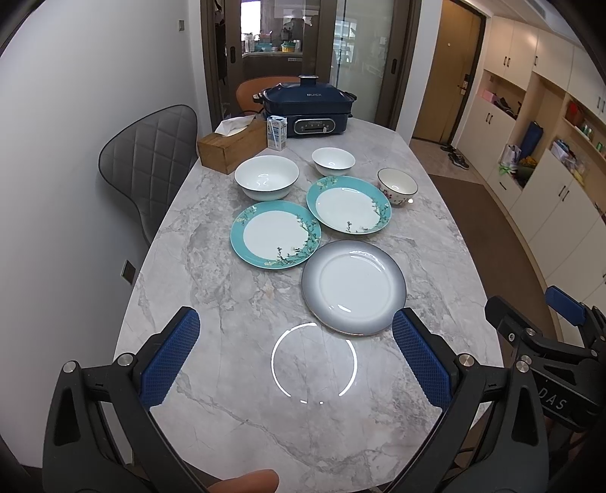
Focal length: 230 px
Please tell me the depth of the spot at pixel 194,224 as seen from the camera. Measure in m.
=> 0.518 m from the camera.
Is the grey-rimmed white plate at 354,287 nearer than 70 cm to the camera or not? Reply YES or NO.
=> YES.
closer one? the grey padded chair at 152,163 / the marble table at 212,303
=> That's the marble table.
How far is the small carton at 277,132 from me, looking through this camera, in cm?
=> About 68.6 cm.
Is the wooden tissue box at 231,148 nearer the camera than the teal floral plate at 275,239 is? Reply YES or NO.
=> NO.
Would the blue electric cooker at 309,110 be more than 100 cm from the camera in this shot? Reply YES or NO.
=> NO.
